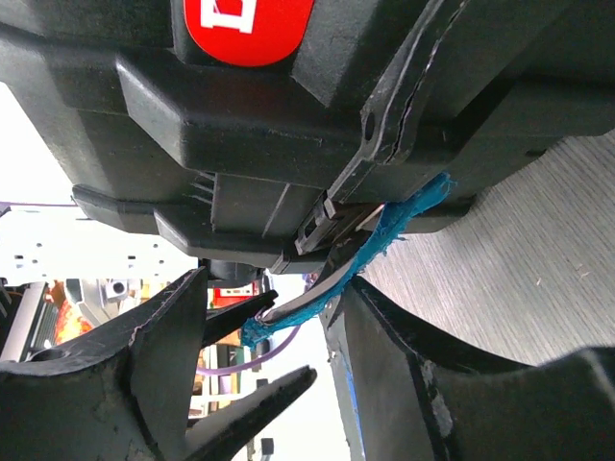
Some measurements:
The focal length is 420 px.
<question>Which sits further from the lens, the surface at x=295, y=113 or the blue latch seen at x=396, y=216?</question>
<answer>the blue latch seen at x=396, y=216</answer>
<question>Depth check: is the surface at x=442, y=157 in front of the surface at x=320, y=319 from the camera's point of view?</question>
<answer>yes</answer>
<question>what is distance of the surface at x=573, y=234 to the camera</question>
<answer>17.2 cm</answer>
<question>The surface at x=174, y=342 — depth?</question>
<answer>9.9 cm</answer>
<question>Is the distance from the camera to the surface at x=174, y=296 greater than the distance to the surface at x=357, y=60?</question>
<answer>yes</answer>
